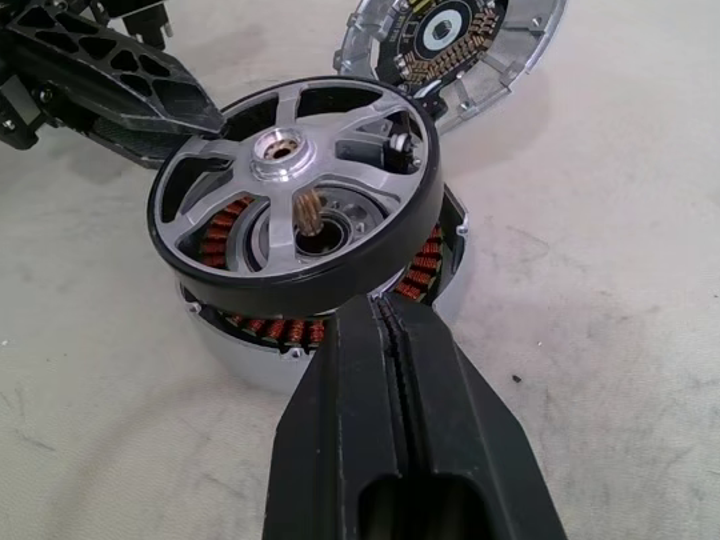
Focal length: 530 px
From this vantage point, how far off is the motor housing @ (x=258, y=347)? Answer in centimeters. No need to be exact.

Roughly 14 centimeters.

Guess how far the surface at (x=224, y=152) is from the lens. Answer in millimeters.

I'd estimate 147 millimeters.

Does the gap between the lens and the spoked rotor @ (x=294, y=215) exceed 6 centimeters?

Yes.

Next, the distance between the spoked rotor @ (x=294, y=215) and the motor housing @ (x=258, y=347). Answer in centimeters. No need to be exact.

Best guess: 4 centimeters.

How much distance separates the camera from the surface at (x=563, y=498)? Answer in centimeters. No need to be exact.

Its depth is about 14 centimeters.

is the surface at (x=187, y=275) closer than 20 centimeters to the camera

Yes.

